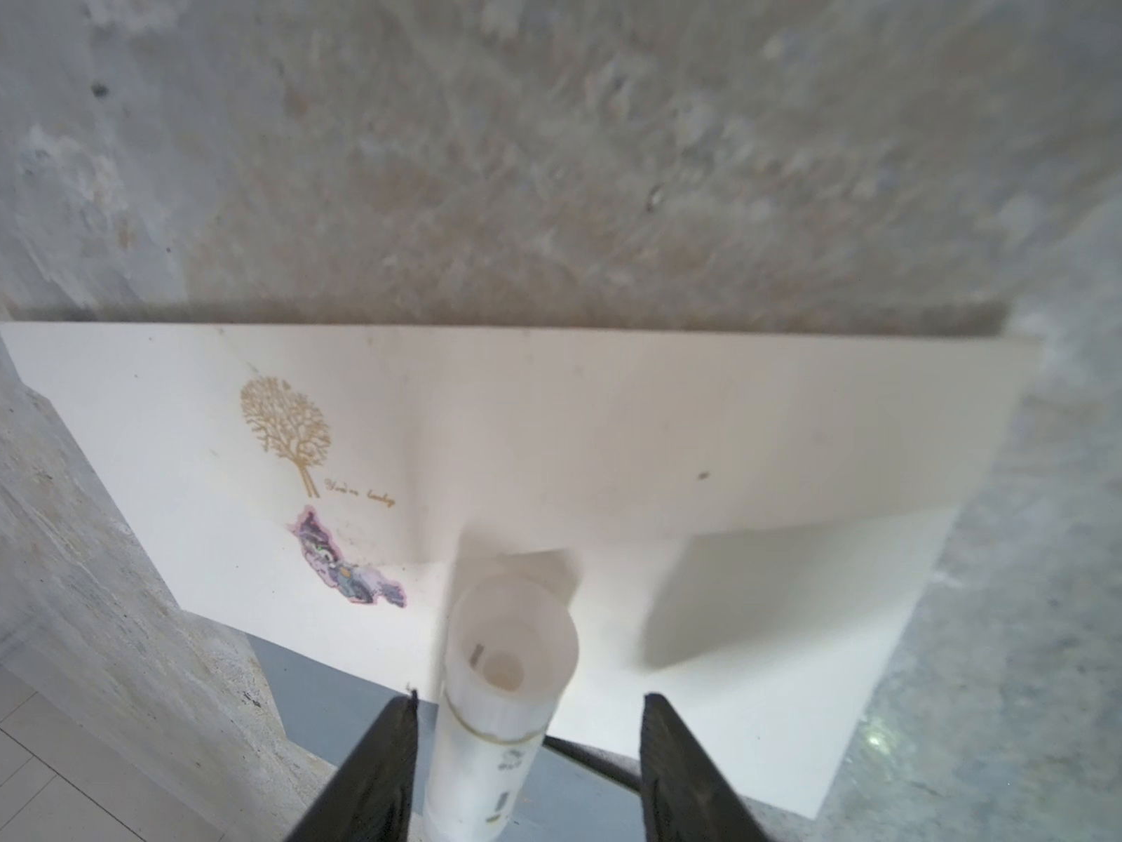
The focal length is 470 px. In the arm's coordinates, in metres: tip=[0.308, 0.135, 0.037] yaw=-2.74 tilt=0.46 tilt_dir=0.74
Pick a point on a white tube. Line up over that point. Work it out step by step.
White tube: pixel (494, 760)
Where the gripper would land: (512, 724)
Gap right in the image ≈ -0.002 m
Gap up in the image ≈ -0.010 m
Image right, in the arm's axes = (cos(yaw), sin(yaw)) = (cos(-2.74), sin(-2.74)) = (-0.920, -0.391)
Image up, in the arm's axes = (-sin(yaw), cos(yaw)) = (0.391, -0.920)
Move = gap right * image right + gap up * image up = -0.002 * (-0.920, -0.391) + (-0.010) * (0.391, -0.920) = (-0.002, 0.010) m
Goal = tip + move = (0.308, 0.135) + (-0.002, 0.010) = (0.306, 0.145) m
Length of the move = sqrt((-0.002)^2 + 0.010^2) = 0.010 m
Lined up already (within 0.02 m)? 0.010 < 0.02, so yes
